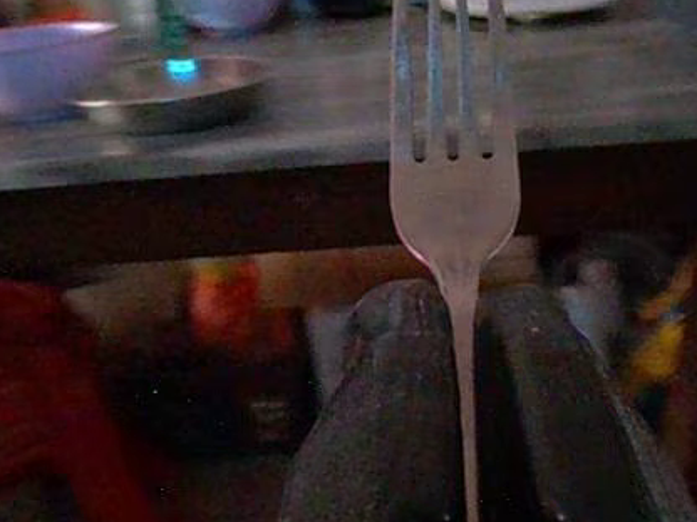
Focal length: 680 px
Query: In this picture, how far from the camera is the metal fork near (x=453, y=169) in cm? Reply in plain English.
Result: 11 cm or so.
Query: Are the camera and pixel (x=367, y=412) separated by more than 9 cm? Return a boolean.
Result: False
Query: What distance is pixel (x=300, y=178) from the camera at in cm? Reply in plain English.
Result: Pixel (x=300, y=178) sits about 47 cm away.
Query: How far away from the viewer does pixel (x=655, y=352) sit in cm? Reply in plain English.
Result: It's 89 cm away.
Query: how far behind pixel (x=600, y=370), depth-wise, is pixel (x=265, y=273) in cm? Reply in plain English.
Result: 97 cm.
